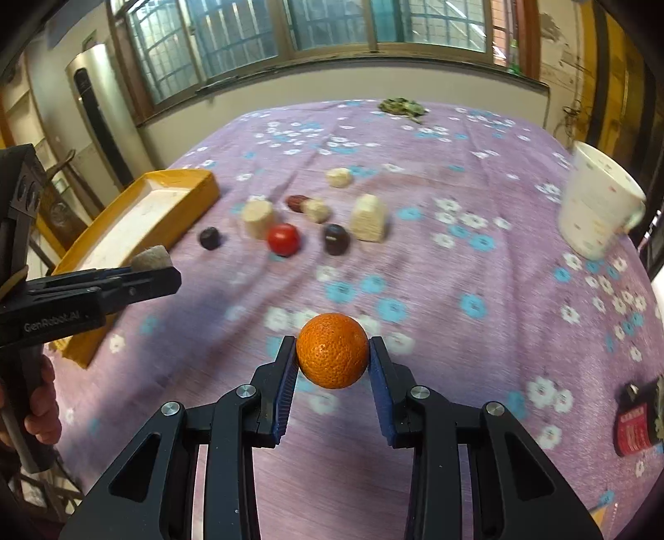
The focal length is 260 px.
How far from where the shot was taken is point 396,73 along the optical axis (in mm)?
889

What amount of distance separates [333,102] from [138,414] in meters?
0.739

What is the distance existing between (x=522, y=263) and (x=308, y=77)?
1333mm

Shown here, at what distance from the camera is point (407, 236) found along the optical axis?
22.3cm

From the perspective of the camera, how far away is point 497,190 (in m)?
0.253

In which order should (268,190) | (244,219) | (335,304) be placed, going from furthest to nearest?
1. (268,190)
2. (244,219)
3. (335,304)

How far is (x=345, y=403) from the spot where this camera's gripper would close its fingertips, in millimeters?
45

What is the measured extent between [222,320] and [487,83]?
1.379 meters

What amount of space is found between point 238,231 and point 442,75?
1.220 meters

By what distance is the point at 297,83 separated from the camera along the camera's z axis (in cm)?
104.5

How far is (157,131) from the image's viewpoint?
1385mm

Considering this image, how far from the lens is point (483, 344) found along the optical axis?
0.150 meters

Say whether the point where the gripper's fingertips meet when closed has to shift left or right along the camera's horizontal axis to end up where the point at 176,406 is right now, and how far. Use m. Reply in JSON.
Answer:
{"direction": "left", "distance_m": 0.050}

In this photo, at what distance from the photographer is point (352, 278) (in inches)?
7.96

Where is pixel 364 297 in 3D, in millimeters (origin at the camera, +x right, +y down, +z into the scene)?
(26, 15, 190)

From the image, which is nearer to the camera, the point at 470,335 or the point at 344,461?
the point at 344,461

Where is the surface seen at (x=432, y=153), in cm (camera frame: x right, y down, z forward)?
(15.1, -18.1, 32.3)

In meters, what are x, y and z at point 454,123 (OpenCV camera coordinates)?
(0.255, -0.313, 0.408)

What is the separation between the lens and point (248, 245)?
9.77 inches

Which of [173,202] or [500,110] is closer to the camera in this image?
[173,202]

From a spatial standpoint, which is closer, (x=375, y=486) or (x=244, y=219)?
(x=375, y=486)

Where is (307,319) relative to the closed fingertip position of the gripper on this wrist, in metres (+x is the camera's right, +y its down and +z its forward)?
(-0.018, -0.005, 0.057)

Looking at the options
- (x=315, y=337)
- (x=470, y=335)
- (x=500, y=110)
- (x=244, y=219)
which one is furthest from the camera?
(x=500, y=110)

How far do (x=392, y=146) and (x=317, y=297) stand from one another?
286mm

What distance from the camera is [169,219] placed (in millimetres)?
261

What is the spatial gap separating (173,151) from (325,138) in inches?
71.19

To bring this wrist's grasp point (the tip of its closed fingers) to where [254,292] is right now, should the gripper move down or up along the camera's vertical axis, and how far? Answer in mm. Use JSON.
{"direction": "up", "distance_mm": 24}
